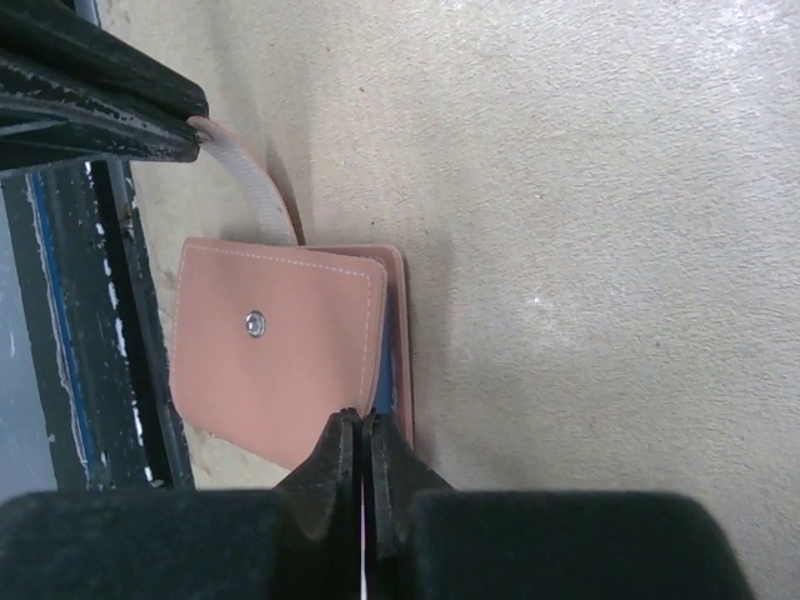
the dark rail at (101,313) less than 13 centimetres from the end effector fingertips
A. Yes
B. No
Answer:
B.
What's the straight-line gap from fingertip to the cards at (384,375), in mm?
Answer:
18 millimetres
